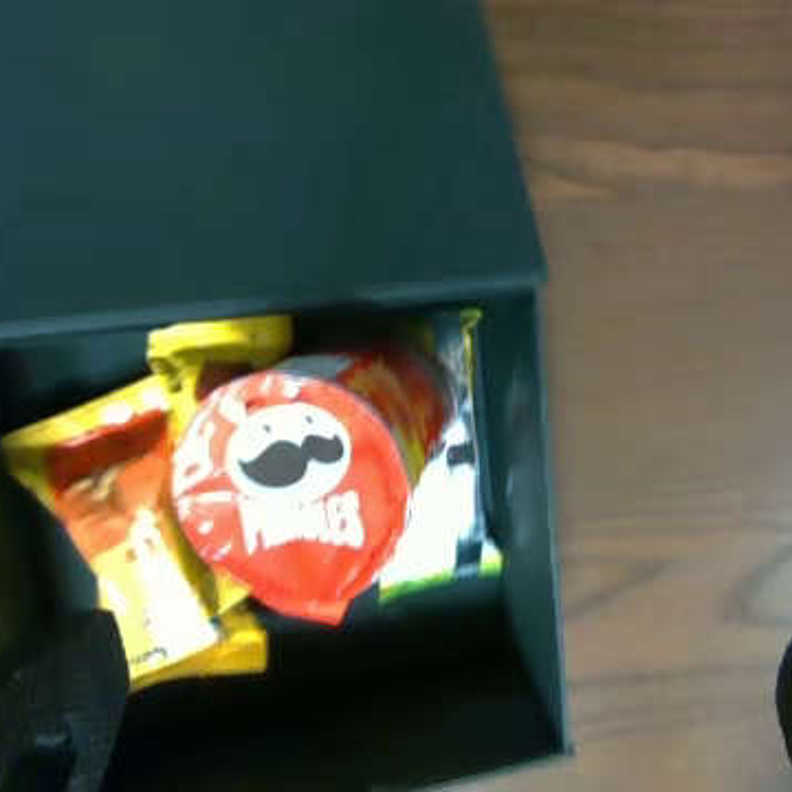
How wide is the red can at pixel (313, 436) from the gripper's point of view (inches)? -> 2.6
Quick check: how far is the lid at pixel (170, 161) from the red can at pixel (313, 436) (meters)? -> 0.103
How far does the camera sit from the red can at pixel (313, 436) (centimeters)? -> 19.9
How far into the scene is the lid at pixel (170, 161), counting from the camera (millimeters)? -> 225
